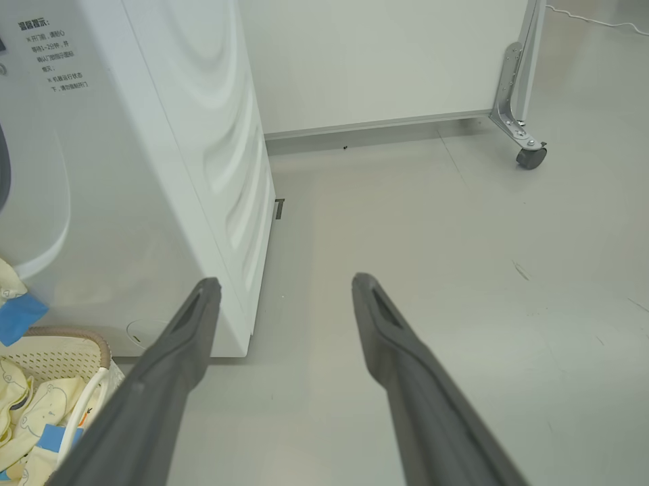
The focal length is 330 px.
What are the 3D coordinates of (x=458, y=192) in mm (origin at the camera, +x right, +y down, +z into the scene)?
(296, -112, 787)

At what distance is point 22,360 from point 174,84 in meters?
0.460

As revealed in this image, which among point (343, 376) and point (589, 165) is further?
point (589, 165)

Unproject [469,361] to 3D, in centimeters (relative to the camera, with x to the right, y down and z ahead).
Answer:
(20.3, 16.8, 50.0)

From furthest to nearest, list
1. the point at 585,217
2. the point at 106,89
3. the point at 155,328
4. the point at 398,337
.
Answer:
the point at 585,217
the point at 155,328
the point at 106,89
the point at 398,337

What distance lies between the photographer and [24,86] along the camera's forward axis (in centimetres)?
22.1

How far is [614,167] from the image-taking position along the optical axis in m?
0.803

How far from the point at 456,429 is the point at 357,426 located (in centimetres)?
42.5

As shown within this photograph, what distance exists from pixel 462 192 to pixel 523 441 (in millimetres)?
510

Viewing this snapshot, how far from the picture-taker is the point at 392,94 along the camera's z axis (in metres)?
0.864

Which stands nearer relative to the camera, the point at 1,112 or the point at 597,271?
the point at 1,112

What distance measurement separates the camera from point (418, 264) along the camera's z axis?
639 mm

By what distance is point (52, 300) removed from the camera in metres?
0.388

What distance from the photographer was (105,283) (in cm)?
36.3

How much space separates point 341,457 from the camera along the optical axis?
1.370 feet

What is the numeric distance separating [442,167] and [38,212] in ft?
2.673

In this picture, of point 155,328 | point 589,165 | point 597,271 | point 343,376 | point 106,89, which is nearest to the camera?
point 106,89

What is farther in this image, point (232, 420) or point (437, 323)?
point (437, 323)

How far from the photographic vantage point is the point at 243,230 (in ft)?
1.599

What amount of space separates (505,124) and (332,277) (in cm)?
60.6

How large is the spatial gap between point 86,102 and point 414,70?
78.8cm

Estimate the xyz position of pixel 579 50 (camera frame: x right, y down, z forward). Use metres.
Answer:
(0.983, -0.744, 1.367)

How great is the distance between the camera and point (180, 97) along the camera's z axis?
0.299 metres
